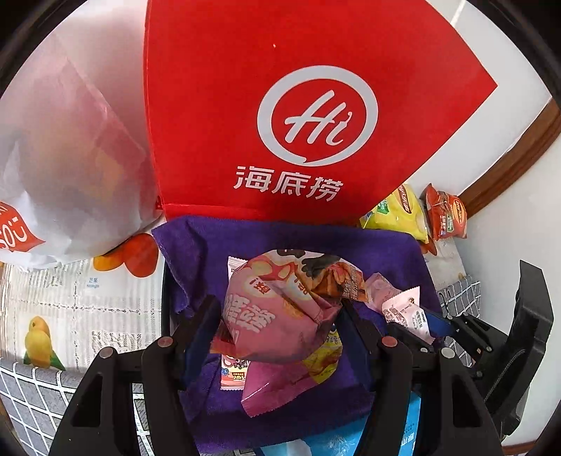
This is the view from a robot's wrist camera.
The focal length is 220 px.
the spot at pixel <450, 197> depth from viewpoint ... 387 mm
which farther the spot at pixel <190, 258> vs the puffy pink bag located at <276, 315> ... the spot at pixel <190, 258>
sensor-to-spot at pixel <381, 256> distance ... 275 mm
